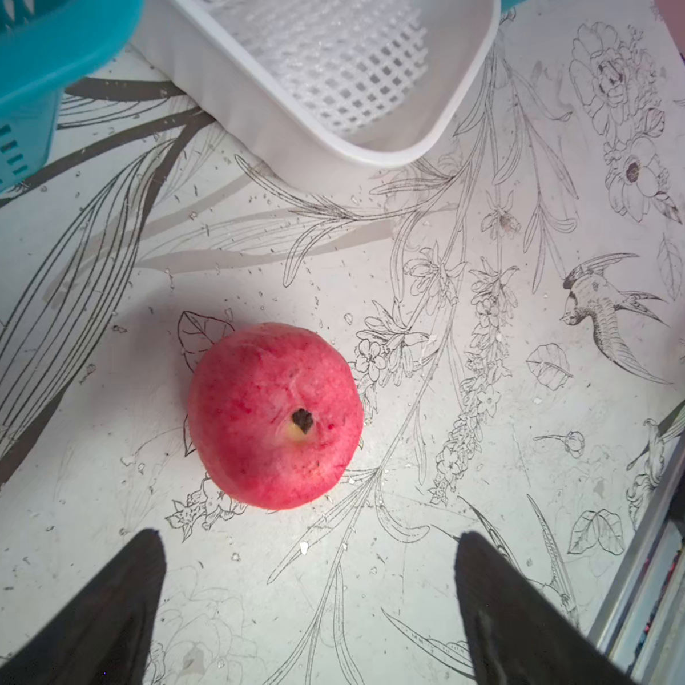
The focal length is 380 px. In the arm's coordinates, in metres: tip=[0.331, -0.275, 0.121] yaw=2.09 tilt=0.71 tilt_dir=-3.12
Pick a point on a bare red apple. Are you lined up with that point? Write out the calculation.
Bare red apple: pixel (274, 415)
Spot straight below the gripper: (264, 505)
Gap right in the image ≈ 0.002 m
Gap up in the image ≈ 0.029 m
Image right, in the arm's axes = (cos(yaw), sin(yaw)) = (cos(2.09), sin(2.09)) = (-0.496, 0.868)
Image up, in the arm's axes = (-sin(yaw), cos(yaw)) = (-0.868, -0.496)
Move = gap right × image right + gap up × image up = 0.002 × (-0.496, 0.868) + 0.029 × (-0.868, -0.496) = (-0.026, -0.013) m
Target = tip + move = (0.331, -0.275) + (-0.026, -0.013) = (0.305, -0.288) m
Length of the move = √((-0.026)² + (-0.013)²) = 0.029 m
Lined up (within 0.02 m)? 0.029 ≥ 0.02, so no
